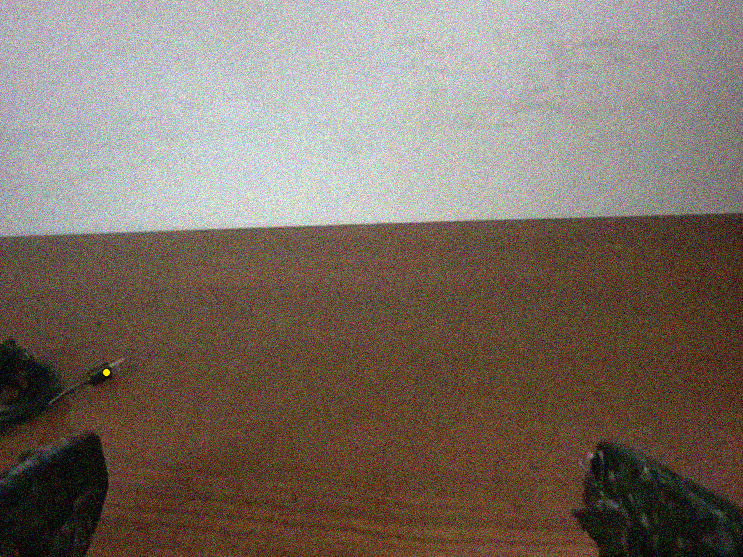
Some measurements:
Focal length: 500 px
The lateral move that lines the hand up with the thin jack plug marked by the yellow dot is 19.8 cm to the left.
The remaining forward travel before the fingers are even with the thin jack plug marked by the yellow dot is 25.9 cm.
